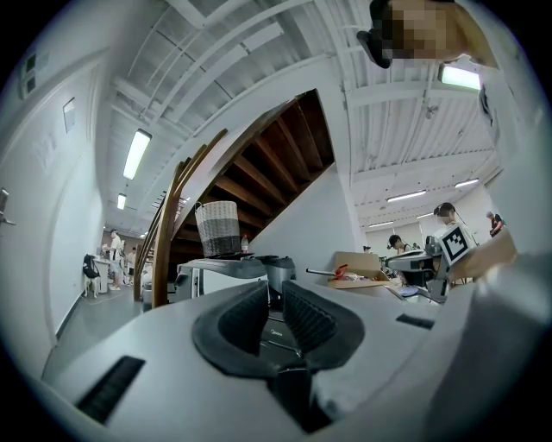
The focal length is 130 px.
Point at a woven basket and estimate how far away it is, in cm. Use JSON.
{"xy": [219, 227], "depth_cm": 97.2}
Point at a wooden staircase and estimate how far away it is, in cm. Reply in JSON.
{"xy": [172, 225], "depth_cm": 132.9}
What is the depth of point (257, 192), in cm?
169.9
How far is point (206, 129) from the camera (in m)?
1.155
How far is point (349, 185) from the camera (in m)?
2.369
